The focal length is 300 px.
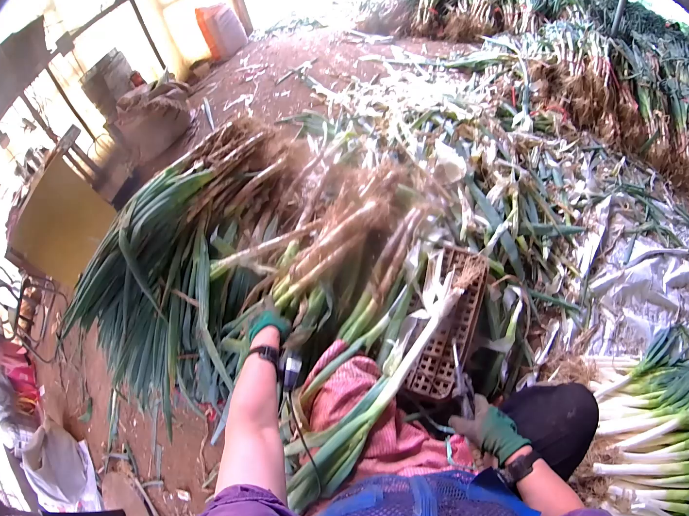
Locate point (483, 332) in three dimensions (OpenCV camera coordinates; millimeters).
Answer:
(420, 227, 819)

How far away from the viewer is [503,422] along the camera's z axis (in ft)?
1.35

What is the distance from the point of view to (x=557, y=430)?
339 millimetres

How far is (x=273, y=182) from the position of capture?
0.92m

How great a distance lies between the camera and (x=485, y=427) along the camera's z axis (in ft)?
1.33

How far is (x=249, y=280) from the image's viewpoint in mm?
794

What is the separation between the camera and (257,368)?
439 millimetres

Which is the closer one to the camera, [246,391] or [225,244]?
[246,391]

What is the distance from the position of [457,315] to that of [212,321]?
0.65 meters

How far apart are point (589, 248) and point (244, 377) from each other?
1.18 metres

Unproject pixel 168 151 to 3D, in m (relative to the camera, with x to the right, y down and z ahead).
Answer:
(-1.153, -0.681, 1.603)

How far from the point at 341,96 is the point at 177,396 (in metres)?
1.55

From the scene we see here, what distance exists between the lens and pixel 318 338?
664mm

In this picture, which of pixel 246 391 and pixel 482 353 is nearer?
pixel 246 391

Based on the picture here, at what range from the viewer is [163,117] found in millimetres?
1438

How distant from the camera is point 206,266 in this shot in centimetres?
75.2

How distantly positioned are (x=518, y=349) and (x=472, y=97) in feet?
3.93

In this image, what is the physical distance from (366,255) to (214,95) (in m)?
1.90

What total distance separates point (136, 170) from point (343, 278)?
1.80 metres

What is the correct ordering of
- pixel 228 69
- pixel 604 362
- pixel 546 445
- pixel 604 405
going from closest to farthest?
pixel 546 445
pixel 604 405
pixel 604 362
pixel 228 69

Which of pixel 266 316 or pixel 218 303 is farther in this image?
pixel 218 303

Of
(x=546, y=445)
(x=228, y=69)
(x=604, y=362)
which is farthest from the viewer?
(x=228, y=69)

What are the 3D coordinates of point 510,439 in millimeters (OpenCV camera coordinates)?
(265, 302, 369)
